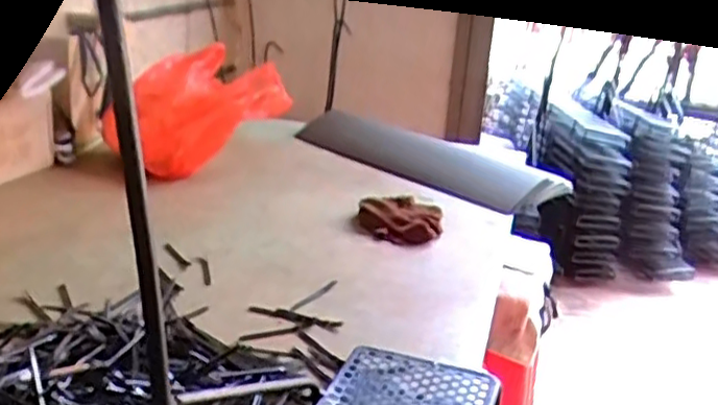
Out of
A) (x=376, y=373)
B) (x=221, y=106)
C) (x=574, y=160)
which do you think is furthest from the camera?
(x=574, y=160)

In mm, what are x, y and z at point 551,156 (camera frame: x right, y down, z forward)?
(533, -129, 1938)

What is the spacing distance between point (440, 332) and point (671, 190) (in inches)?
58.34

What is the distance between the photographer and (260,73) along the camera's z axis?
52.74 inches

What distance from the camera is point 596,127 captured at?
5.443ft

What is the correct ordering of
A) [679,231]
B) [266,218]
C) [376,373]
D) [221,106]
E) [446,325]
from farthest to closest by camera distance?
[679,231] → [221,106] → [266,218] → [446,325] → [376,373]

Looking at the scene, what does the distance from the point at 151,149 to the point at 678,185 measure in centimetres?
159.9

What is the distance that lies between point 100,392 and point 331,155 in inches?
29.90

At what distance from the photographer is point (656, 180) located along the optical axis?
200.8cm

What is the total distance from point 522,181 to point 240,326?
73.2 centimetres

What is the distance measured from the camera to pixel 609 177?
1855 mm

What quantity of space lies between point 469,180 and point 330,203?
1.439 feet

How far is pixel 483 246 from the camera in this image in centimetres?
108.7

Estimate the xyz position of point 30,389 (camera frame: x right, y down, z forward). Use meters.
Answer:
(-0.274, 0.156, 0.584)

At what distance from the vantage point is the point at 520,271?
3.943 ft

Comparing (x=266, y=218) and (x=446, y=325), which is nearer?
(x=446, y=325)

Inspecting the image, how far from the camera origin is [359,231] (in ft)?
3.564

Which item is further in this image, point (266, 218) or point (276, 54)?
point (276, 54)

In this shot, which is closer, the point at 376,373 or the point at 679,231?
the point at 376,373

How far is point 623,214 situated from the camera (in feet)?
6.445

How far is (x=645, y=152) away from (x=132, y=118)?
1.803m

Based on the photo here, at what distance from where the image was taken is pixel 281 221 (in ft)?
3.702

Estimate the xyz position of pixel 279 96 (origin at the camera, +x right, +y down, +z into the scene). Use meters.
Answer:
(-0.148, -0.197, 1.300)
